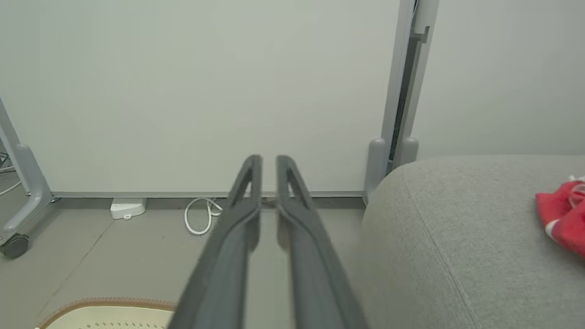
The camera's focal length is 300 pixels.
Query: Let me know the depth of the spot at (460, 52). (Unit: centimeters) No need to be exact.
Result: 63 centimetres
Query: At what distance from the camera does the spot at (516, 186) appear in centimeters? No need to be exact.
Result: 36 centimetres
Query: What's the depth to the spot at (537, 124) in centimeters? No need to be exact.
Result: 72 centimetres
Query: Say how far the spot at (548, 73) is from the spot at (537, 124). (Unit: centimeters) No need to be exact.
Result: 12 centimetres
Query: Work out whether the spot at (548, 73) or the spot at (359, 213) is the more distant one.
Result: The spot at (359, 213)
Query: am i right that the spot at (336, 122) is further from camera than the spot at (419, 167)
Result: Yes
